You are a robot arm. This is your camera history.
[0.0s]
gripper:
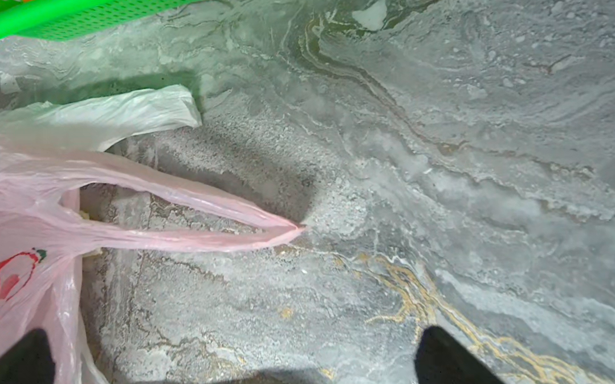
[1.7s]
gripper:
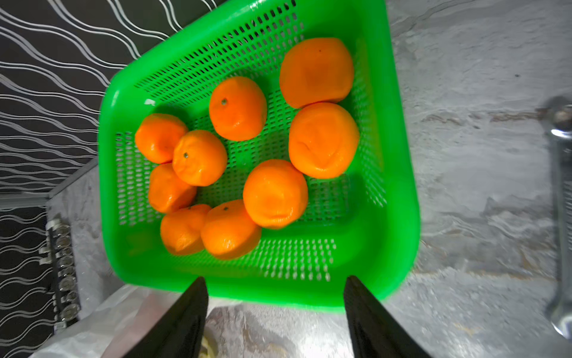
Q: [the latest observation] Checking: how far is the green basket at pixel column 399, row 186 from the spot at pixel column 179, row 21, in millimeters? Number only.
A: 340
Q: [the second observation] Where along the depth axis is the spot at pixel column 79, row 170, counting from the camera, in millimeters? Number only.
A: 509
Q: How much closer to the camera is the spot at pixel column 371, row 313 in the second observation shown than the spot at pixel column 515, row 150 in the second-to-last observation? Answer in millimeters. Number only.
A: 163
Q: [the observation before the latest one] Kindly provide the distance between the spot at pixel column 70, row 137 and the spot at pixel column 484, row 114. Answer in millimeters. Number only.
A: 312
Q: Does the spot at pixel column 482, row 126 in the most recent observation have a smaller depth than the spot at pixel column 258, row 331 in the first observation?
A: yes
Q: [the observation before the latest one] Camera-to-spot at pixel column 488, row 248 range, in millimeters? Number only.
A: 238
